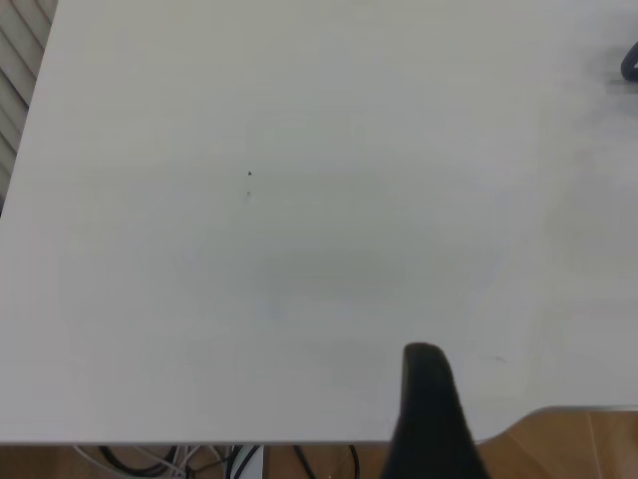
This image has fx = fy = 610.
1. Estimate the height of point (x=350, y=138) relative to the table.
0.0 cm
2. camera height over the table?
45.9 cm
